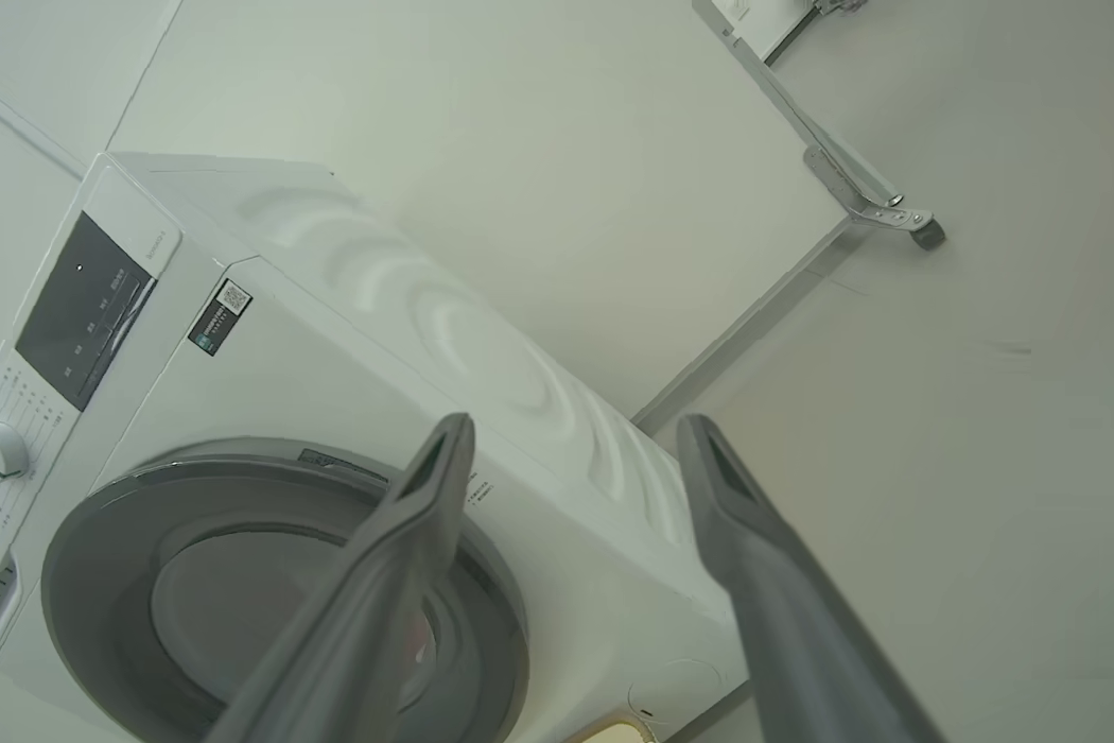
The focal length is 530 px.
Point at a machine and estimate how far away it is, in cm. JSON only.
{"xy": [246, 346], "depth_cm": 39.8}
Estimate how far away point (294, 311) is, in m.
0.39
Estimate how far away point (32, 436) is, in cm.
43.0
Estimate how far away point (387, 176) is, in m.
0.80
